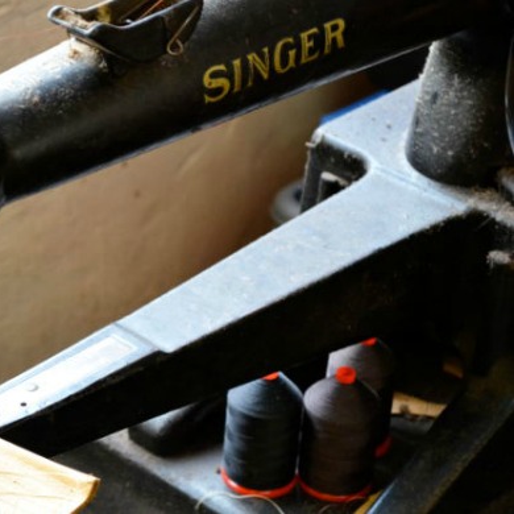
Identify whichever of the spot at x=11, y=112 and the spool of thread at x=338, y=438 lies farther from the camera. The spool of thread at x=338, y=438.
Estimate the distance between the camera and the spot at x=455, y=20. No need to be exact. 5 ft.
What's the distance to the spot at x=464, y=266 from the camera position? No need to be exact. 5 ft.
What's the camera depth reading for the spot at x=467, y=171? No need to be exact. 5 ft.
Give the 3D distance separating the spool of thread at x=338, y=438 and the spot at x=455, y=20. No need to be exact. 1 ft.
